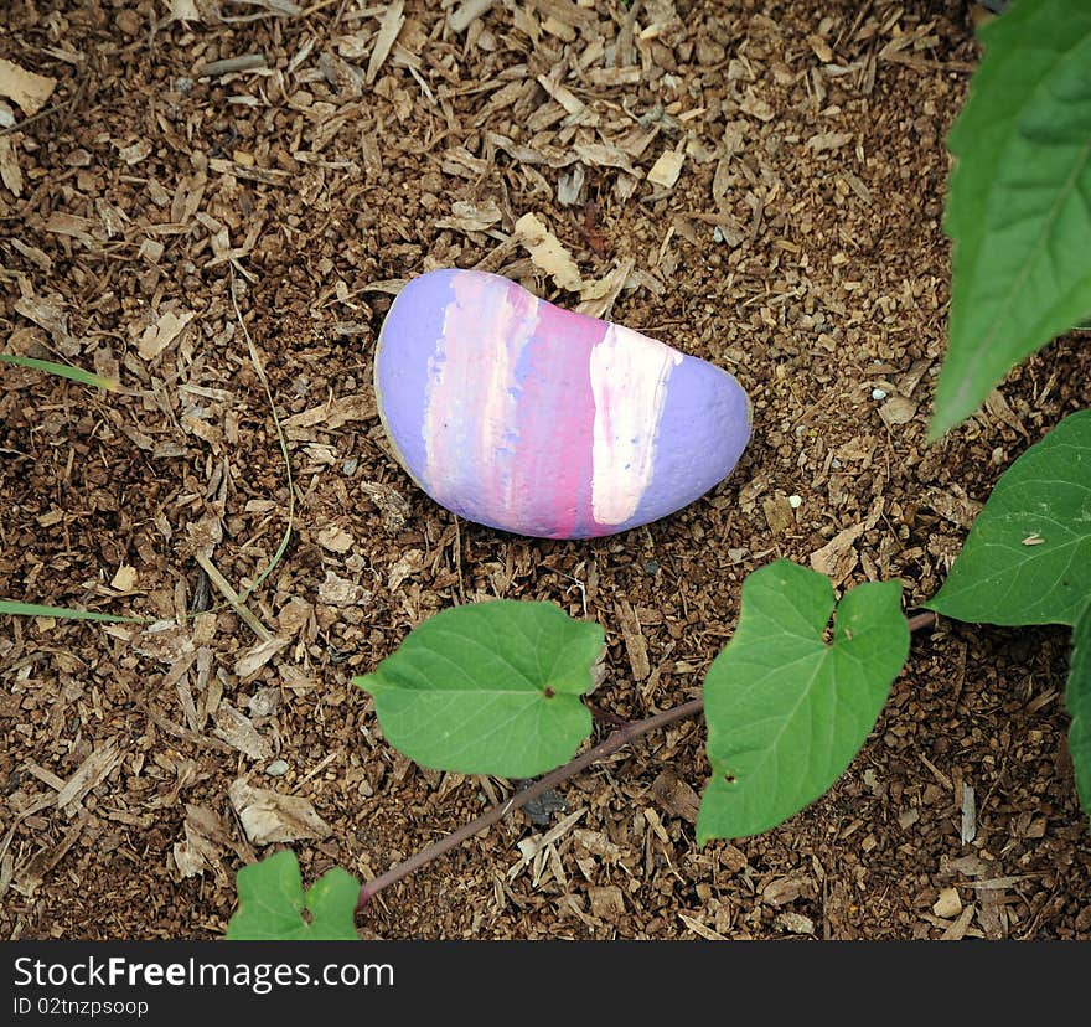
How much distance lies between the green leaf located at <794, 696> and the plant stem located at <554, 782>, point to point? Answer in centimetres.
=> roughly 7.5 cm
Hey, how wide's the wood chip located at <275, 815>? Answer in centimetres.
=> roughly 1.3 cm
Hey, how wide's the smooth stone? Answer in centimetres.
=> roughly 5.4 cm
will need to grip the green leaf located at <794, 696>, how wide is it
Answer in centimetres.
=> roughly 3.7 cm
